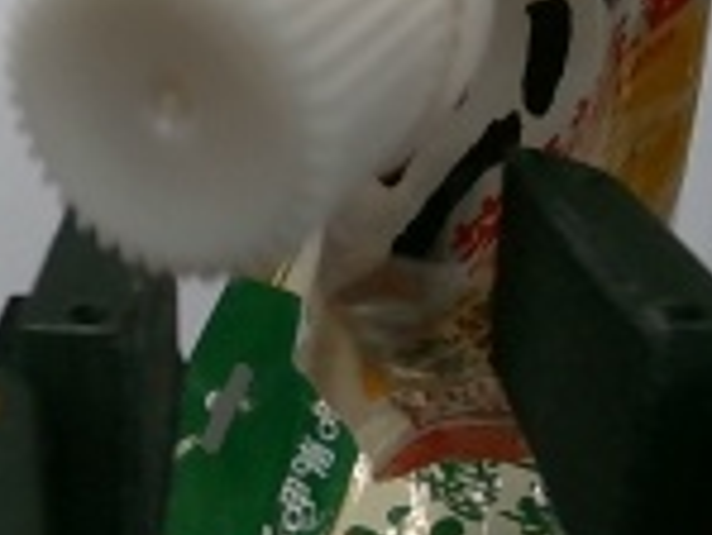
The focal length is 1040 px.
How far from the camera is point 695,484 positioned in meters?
0.078

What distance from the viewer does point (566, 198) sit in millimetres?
94

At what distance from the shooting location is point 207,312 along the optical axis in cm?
28.2

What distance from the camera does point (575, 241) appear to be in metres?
0.086

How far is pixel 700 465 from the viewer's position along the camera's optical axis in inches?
3.05

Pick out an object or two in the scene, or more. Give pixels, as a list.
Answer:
- white ribbed cap [250,59]

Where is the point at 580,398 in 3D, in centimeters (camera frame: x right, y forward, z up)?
(1.7, 8.5, -1.0)

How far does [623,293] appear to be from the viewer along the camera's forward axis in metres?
0.078

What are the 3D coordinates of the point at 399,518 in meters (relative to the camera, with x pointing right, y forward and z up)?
(0.009, 0.251, -0.058)

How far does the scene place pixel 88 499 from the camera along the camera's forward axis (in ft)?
0.260

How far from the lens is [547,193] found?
0.310 ft
